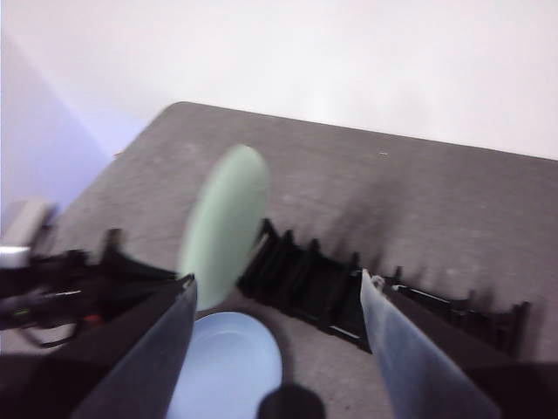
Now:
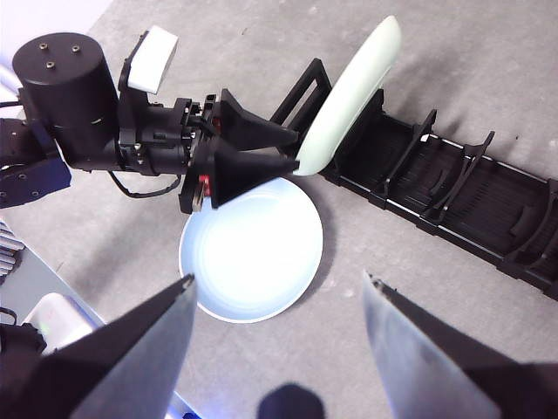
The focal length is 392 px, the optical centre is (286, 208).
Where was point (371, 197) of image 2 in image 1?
[318, 325]
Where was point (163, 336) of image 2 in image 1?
on the gripper
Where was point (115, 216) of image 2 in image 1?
hidden
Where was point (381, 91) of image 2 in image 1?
[316, 239]
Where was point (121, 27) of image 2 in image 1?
[104, 197]
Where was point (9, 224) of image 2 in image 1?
out of view
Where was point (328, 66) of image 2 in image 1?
[276, 221]
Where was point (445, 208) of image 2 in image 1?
hidden
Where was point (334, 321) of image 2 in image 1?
out of view
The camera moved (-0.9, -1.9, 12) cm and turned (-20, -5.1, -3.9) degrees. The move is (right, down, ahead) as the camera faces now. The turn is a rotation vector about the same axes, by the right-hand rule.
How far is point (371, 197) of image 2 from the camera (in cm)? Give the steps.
Same point in image 1: (318, 325)
Lens distortion: small
Corrected for the turn = (318, 325) rotated by (20, 5.1, 3.9) degrees = (349, 188)
Parallax in x = 349 - 371 = -22 px
Pixels from centre = 349 - 286 = 63 px
Depth = (focal length × move right - pixels from centre × move ahead) / parallax = (392 × (-0.9) - 63 × 12) / (-22) = (-352.8 - 756) / (-22) = -1108.8 / (-22) = 50.4 cm
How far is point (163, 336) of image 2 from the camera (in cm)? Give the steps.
Same point in image 1: it moves with the camera, so can't triangulate
Depth ≈ 9.8 cm
